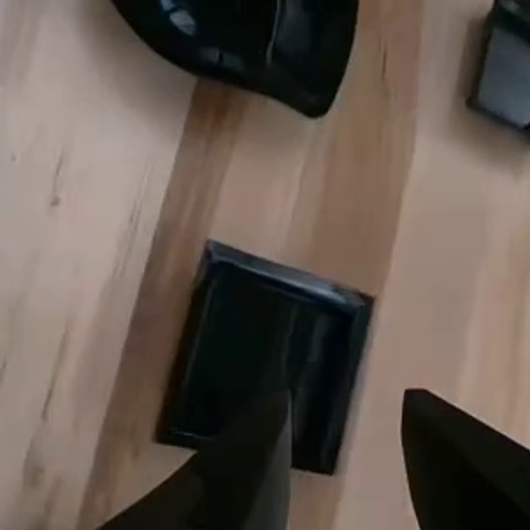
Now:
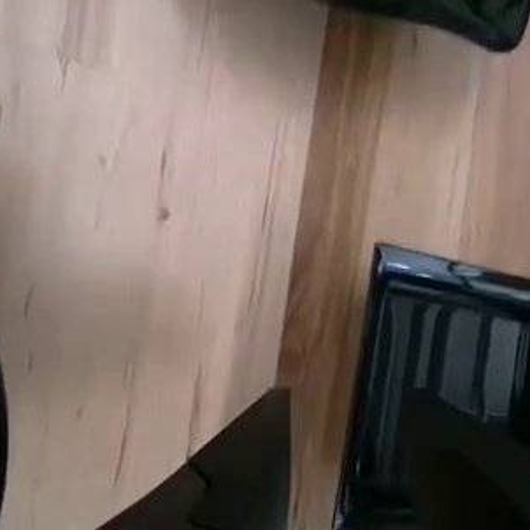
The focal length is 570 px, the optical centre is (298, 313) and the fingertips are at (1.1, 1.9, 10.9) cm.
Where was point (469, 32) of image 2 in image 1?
[292, 102]
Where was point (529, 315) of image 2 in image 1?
[326, 307]
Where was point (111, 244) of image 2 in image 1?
[12, 219]
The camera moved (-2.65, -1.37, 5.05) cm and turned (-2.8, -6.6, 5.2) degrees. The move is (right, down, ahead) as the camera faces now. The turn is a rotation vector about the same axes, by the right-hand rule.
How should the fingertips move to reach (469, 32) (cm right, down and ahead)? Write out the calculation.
Match in image 1: (292, 102)
Lens distortion: small
Corrected for the turn = (292, 102) rotated by (2.8, 6.6, -5.2) degrees = (337, 67)
Shift in x = 337 - 469 = -132 px
Pixels from centre = 337 - 298 = 39 px
Depth = (focal length · move right - pixels from centre · move ahead) / shift = (570 · (-2.65) - 39 · 5.05) / (-132) = (-1510.5 - 196.95) / (-132) = -1707.45 / (-132) = 12.9 cm
Right of the camera = (x - centre x) · depth / focal length = (469 - 298) · 12.9 / 570 = 3.9 cm
Down from the camera = (y - centre y) · depth / focal length = (32 - 313) · 12.9 / 570 = -6.4 cm
Offset = (right, down, depth) - fingertips = (3.9, -6.4, 12.9) - (1.1, 1.9, 10.9) = (2.8, -8.3, 2.0) cm
Is that point where the fingertips would close? no
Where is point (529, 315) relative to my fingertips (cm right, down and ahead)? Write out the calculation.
Match in image 1: (326, 307)
Lens distortion: small
Corrected for the turn = (326, 307) rotated by (2.8, 6.6, -5.2) degrees = (391, 273)
Shift in x = 391 - 529 = -138 px
Pixels from centre = 391 - 298 = 93 px
Depth = (focal length · move right - pixels from centre · move ahead) / shift = (570 · (-2.65) - 93 · 5.05) / (-138) = (-1510.5 - 469.65) / (-138) = -1980.15 / (-138) = 14.3 cm
Right of the camera = (x - centre x) · depth / focal length = (529 - 298) · 14.3 / 570 = 5.8 cm
Down from the camera = (y - centre y) · depth / focal length = (315 - 313) · 14.3 / 570 = 0.1 cm
Offset = (right, down, depth) - fingertips = (5.8, 0.1, 14.3) - (1.1, 1.9, 10.9) = (4.7, -1.8, 3.4) cm
Is that point where the fingertips would close? no
